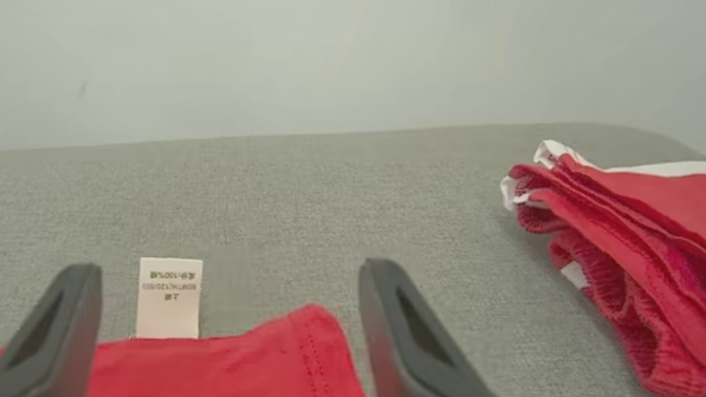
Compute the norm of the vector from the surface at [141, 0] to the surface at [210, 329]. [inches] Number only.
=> 16.5
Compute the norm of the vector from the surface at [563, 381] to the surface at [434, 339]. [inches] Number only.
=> 7.3
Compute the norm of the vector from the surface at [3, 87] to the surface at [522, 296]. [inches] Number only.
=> 20.7
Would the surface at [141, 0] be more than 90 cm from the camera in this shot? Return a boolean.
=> false
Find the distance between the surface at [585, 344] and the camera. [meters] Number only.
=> 0.279
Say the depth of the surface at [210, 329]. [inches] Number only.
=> 10.5
